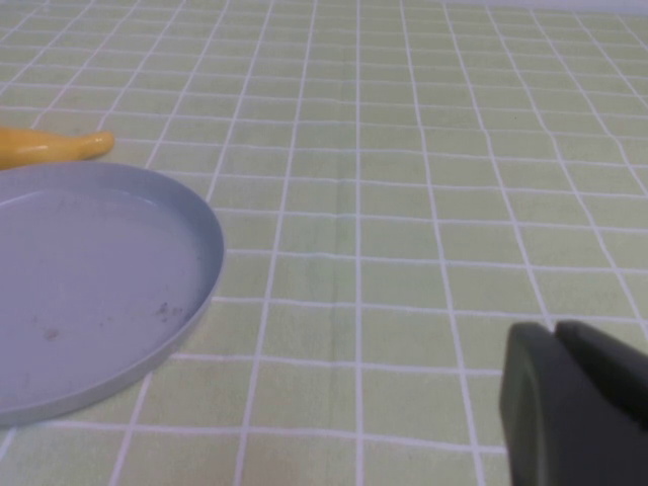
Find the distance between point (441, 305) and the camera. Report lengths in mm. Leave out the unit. 345
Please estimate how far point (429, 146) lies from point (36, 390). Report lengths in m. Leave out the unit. 0.338
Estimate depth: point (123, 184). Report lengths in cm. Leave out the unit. 39.8
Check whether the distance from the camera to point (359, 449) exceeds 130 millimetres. Yes.
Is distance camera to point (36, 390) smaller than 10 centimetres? No.
